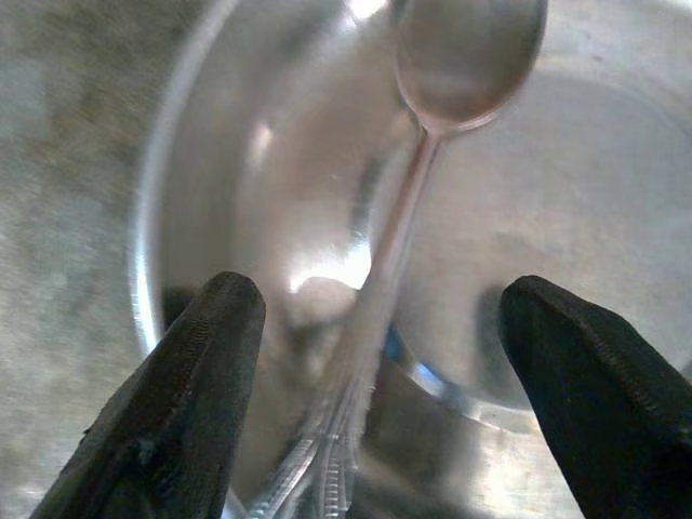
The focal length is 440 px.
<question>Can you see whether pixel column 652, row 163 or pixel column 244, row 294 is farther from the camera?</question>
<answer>pixel column 652, row 163</answer>
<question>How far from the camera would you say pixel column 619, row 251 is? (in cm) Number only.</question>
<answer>11.1</answer>
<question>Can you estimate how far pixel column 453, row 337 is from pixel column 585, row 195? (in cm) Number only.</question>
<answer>5.2</answer>
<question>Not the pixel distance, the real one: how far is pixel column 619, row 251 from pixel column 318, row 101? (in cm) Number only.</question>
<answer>8.8</answer>
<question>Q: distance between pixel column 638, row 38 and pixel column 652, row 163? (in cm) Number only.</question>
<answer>3.3</answer>
